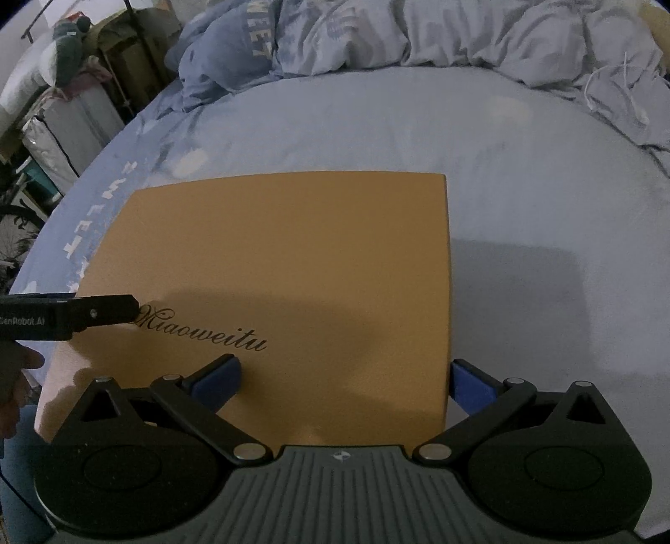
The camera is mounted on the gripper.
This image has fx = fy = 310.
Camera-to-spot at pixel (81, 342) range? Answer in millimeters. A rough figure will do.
150
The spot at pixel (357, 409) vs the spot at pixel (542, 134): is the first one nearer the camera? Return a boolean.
true
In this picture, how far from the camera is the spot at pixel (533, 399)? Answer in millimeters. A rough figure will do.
75
